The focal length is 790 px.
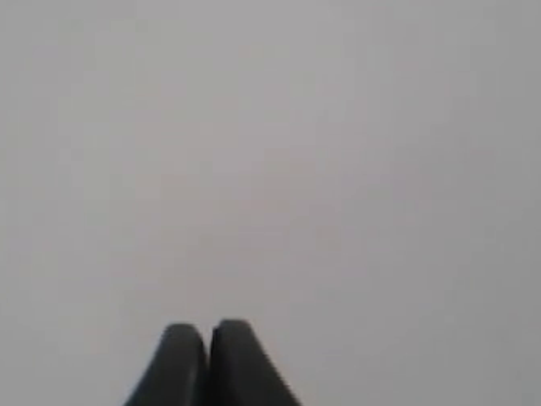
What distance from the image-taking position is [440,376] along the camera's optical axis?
0.316 metres

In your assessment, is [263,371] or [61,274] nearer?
[263,371]

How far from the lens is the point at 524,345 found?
321mm

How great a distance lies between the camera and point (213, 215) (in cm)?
31.1

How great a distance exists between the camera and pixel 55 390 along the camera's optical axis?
0.974ft

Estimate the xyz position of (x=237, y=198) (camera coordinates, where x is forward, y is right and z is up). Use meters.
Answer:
(0.313, -0.013, 0.002)

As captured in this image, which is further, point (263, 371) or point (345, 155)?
point (345, 155)

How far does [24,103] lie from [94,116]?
0.028 meters

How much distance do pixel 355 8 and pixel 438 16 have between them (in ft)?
0.114

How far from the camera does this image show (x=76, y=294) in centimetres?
30.2

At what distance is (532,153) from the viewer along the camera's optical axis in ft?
1.077

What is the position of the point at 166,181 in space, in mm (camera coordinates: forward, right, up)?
(310, -41, 9)

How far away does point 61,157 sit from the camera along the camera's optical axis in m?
0.307

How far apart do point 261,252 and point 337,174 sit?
0.142 feet

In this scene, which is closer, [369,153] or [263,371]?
[263,371]

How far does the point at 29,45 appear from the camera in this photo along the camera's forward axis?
0.311 metres

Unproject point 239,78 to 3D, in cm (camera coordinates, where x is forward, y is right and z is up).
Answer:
(31.8, -1.3, 5.0)

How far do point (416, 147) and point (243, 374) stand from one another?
0.780 feet

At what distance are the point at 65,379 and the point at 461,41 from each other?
207mm

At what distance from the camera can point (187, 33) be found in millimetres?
317
